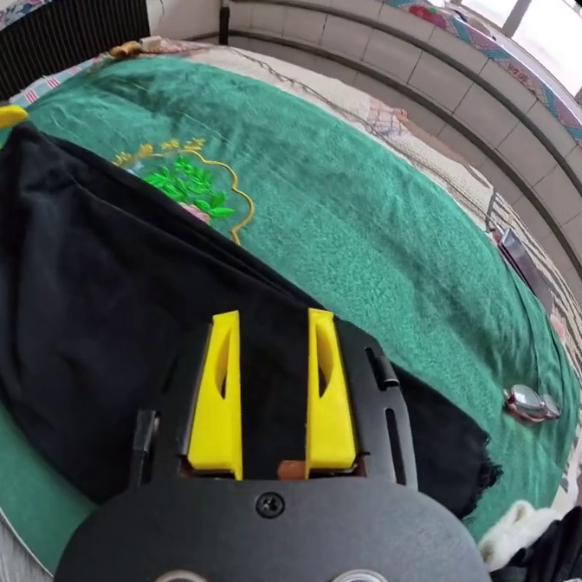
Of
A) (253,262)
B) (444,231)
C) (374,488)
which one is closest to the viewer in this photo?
(374,488)

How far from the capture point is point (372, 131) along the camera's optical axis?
1.456 ft

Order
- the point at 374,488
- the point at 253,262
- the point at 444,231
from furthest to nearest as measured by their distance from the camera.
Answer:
the point at 444,231
the point at 253,262
the point at 374,488

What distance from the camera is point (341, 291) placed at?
26.8cm

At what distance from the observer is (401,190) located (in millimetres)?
346

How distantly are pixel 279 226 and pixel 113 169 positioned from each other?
267 mm

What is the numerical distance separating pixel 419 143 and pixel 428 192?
0.703ft

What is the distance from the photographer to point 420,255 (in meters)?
0.309

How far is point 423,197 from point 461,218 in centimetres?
8.1

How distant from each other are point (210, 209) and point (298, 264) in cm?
13.2

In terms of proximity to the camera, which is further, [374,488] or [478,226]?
[478,226]

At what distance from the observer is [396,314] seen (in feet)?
0.899

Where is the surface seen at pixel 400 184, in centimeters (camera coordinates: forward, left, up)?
(35.1, -17.3, 17.0)

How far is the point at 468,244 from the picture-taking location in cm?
33.1

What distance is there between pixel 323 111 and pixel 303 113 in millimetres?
54

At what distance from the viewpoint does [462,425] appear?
0.778 ft

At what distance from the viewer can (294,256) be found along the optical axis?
27.6cm

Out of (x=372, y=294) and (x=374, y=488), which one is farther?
(x=372, y=294)

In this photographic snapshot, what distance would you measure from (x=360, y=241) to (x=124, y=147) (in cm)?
41.4

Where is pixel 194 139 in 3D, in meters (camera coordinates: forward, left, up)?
(0.342, 0.152, 0.250)

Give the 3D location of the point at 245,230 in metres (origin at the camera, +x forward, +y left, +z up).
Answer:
(0.281, 0.053, 0.071)

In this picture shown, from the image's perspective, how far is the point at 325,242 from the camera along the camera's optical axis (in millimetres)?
292

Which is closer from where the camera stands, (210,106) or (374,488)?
(374,488)
